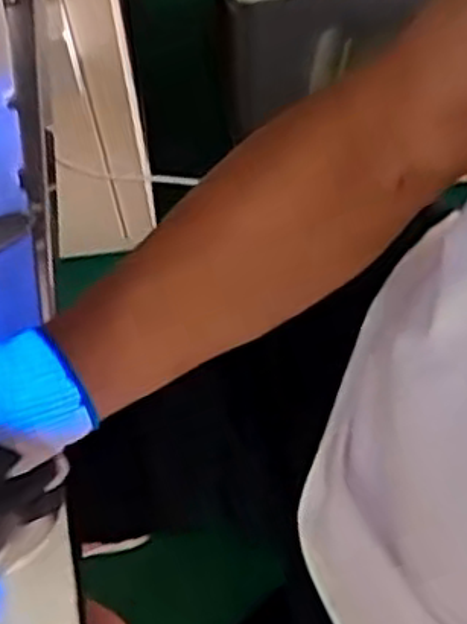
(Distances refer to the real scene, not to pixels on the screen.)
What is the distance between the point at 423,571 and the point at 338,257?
16.9 centimetres

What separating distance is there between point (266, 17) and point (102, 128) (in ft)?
0.674

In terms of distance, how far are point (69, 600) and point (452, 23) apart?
34.3 cm

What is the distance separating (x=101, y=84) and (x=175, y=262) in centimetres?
40.9

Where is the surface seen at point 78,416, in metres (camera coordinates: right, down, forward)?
(-0.079, 0.052, 0.445)

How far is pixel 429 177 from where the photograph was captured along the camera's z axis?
19.10 inches

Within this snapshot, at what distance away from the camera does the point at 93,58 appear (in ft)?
2.569

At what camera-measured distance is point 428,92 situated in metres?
0.425

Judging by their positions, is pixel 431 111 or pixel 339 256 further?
pixel 339 256

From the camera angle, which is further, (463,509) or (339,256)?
(339,256)

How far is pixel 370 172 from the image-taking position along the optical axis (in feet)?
1.556

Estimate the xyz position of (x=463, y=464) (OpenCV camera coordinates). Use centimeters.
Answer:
(10.7, 7.2, 42.6)

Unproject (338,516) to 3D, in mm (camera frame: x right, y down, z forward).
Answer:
(60, 118, 522)

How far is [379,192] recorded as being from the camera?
0.481m

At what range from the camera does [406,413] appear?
0.457 m

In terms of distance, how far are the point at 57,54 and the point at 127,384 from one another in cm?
35.6

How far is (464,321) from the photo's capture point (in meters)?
0.403

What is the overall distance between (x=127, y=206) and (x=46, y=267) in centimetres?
60.9

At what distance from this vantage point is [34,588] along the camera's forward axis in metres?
0.466

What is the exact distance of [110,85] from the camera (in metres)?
0.815
